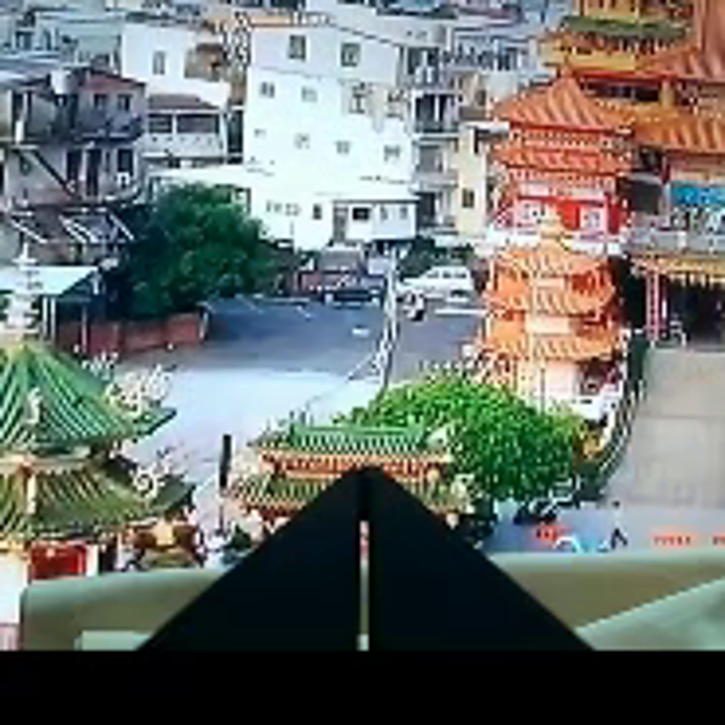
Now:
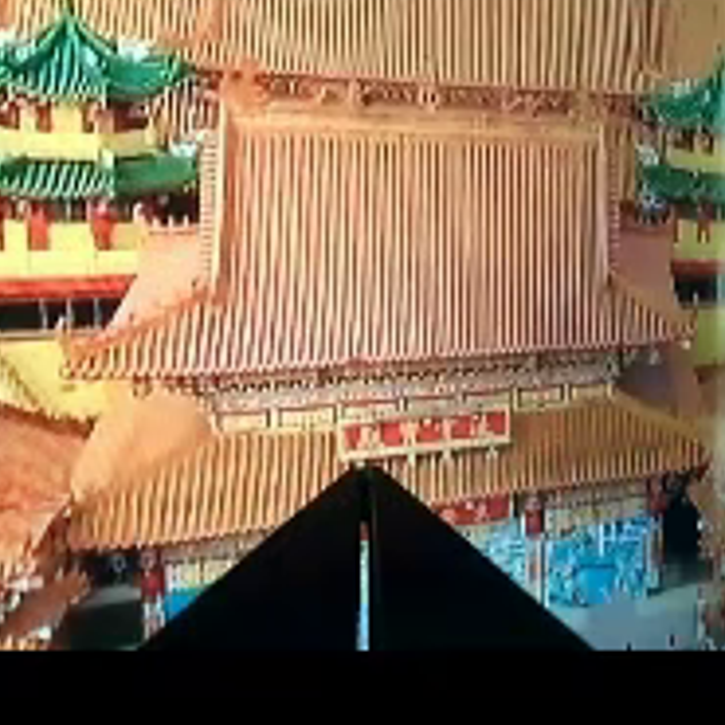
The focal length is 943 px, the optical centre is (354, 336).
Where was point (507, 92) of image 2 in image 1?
out of view
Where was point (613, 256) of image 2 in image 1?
out of view
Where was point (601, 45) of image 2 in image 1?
out of view
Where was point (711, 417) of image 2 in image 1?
out of view
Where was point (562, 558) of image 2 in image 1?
out of view
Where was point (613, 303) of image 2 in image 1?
out of view
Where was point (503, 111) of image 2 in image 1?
out of view
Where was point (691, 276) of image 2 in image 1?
out of view
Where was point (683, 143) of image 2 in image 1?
out of view
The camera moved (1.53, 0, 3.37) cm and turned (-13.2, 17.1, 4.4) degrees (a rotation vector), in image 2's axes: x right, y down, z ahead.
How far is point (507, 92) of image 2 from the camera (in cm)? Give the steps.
Same point in image 1: out of view, so can't triangulate
Depth by eye ≈ 20.4 cm
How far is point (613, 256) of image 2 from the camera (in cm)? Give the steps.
Same point in image 1: out of view, so can't triangulate
Depth by eye ≈ 21.5 cm
